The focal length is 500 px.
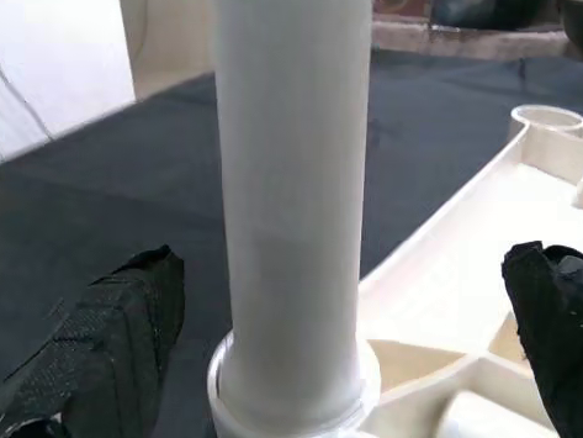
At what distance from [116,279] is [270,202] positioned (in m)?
0.036

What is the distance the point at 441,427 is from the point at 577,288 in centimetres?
9.1

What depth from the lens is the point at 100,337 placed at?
6.9 cm

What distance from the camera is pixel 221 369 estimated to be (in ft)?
0.485

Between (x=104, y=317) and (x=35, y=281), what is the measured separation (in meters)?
0.211

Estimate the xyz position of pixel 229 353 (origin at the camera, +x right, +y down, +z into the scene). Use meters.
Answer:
(-0.017, 0.038, 0.141)

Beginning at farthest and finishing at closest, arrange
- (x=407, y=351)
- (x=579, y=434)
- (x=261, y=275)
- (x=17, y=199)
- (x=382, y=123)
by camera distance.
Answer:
(x=382, y=123) → (x=17, y=199) → (x=407, y=351) → (x=261, y=275) → (x=579, y=434)

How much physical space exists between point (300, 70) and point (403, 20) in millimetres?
998

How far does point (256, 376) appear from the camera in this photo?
132mm

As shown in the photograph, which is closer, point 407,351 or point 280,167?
point 280,167

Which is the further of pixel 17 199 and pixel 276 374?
pixel 17 199

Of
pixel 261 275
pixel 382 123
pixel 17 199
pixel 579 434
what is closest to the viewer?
pixel 579 434

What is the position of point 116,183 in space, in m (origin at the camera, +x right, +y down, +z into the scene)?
(-0.123, -0.025, 0.354)

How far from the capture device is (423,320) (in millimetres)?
213

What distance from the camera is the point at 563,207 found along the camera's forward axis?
30.4 centimetres

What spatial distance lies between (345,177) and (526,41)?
97.3 cm

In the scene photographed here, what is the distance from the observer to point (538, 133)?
0.350 m

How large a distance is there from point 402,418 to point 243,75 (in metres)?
0.116

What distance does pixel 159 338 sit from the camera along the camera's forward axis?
89mm

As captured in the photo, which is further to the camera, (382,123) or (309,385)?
(382,123)

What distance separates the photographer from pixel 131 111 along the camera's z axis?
0.483 m

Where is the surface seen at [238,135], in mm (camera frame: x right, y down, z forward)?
(-11, -17, 104)

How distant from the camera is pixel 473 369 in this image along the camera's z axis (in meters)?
0.164
